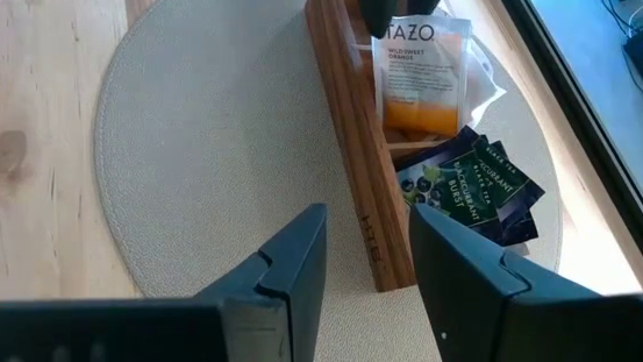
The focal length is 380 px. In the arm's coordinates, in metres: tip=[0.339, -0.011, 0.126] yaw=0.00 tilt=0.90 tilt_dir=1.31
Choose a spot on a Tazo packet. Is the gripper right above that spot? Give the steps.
Tazo packet: pixel (441, 177)
Where the gripper would land: (285, 289)
Error right in the picture ≈ 0.085 m
Error up in the picture ≈ 0.064 m
Picture right, in the arm's axes = (cos(yaw), sin(yaw)) = (cos(0.00), sin(0.00)) = (1.000, 0.000)
Picture up, in the arm's axes = (-sin(yaw), cos(yaw)) = (0.000, 1.000)
Move = error right × picture right + error up × picture up = 0.085 × (1.000, 0.000) + 0.064 × (0.000, 1.000) = (0.085, 0.064) m
Goal = tip + move = (0.339, -0.011) + (0.085, 0.064) = (0.424, 0.053) m
Distance to move = √(0.085² + 0.064²) = 0.106 m
Lined up (within 0.02 m)? 0.106 ≥ 0.02, so no
